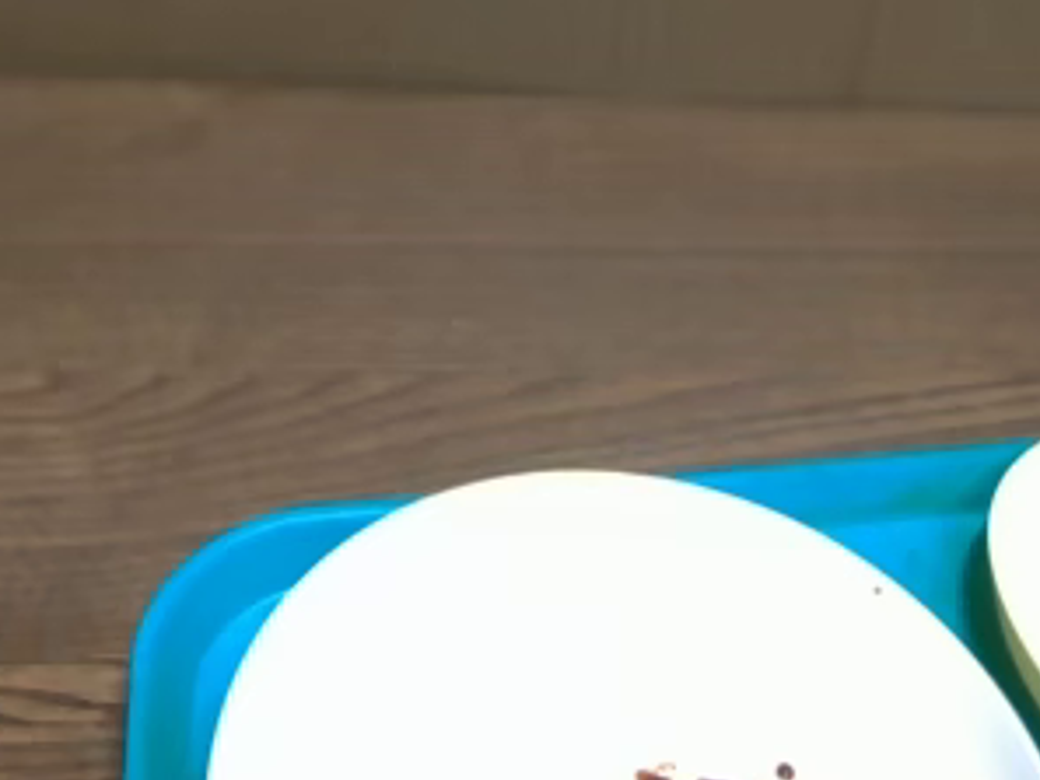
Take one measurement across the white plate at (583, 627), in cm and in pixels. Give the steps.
Real span ~ 17.9 cm
Opposite edges: (243, 664), (975, 664)
Span in the image = 975 - 243 = 732 px
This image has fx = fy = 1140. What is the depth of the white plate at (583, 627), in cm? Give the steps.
Depth = focal length * real span / span in the image = 1140 * 17.9 / 732 = 27.9 cm
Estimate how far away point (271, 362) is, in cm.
39.7
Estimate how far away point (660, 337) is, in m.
0.435
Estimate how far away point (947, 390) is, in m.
0.422
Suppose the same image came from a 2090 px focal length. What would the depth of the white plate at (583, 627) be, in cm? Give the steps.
Depth = focal length * real span / span in the image = 2090 * 17.9 / 732 = 51.1 cm
